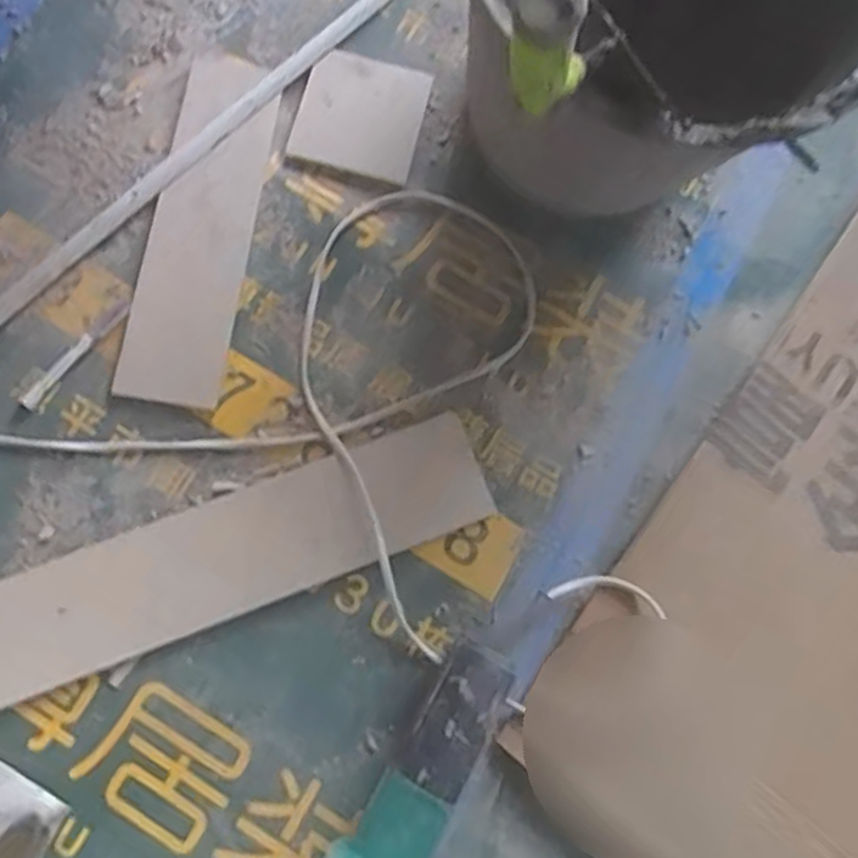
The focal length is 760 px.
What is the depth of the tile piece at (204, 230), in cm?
71.1
